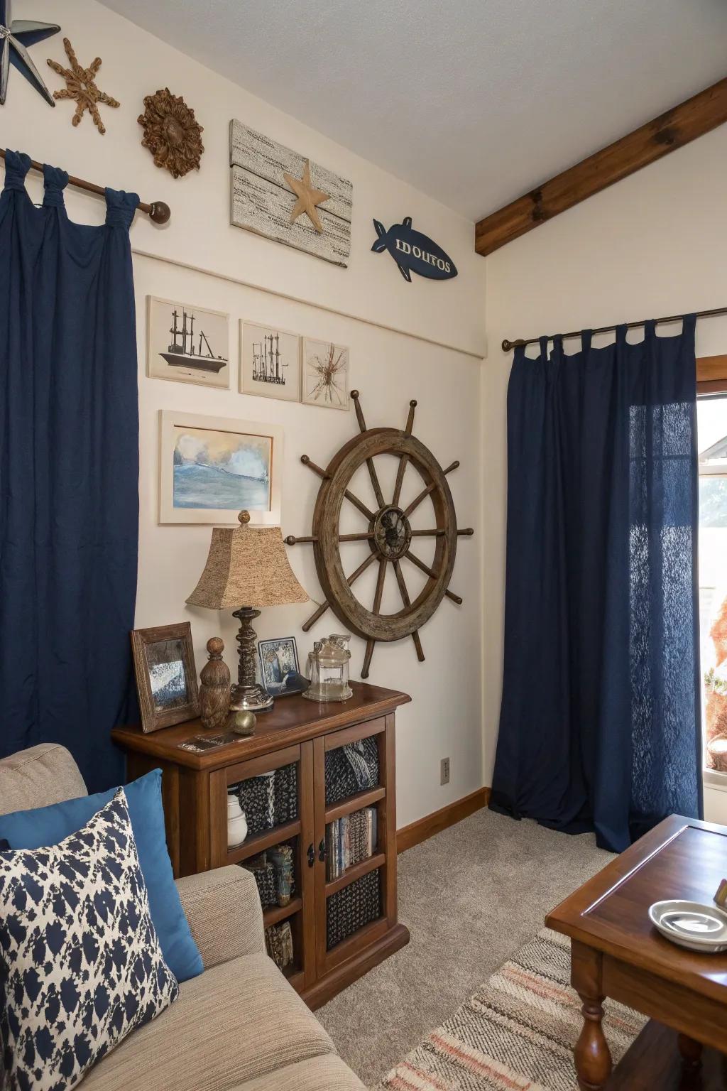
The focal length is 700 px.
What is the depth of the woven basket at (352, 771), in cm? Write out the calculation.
Endpoints: (375, 737), (327, 806)
True size ≈ 26.8 cm
Size in the image = √((375 - 327)² + (806 - 737)²) = 84 px
Depth = focal length · true size / size in the image = 700 · 26.8 / 84 = 223.3 cm
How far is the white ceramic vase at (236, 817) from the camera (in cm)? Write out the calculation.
Endpoints: (234, 793), (233, 848)
True size ≈ 14.5 cm
Size in the image = √((234 - 233)² + (848 - 793)²) = 55 px
Depth = focal length · true size / size in the image = 700 · 14.5 / 55 = 184.5 cm
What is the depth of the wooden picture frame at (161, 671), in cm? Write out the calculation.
Endpoints: (159, 626), (172, 726)
True size ≈ 29.3 cm
Size in the image = √((172 - 159)² + (726 - 626)²) = 101 px
Depth = focal length · true size / size in the image = 700 · 29.3 / 101 = 203.1 cm
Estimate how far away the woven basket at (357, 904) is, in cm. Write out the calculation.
Endpoints: (379, 868), (328, 950)
True size ≈ 30.5 cm
Size in the image = √((379 - 328)² + (950 - 868)²) = 97 px
Depth = focal length · true size / size in the image = 700 · 30.5 / 97 = 220.1 cm
